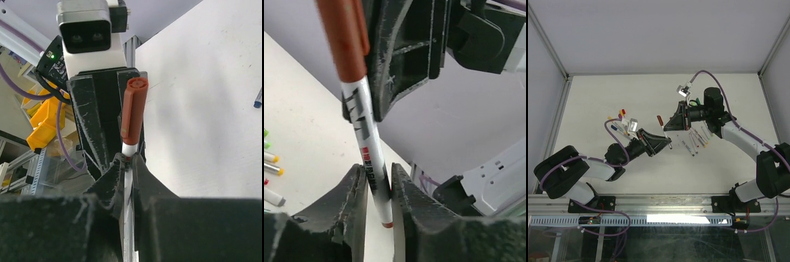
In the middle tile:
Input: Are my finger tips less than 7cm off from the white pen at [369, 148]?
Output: yes
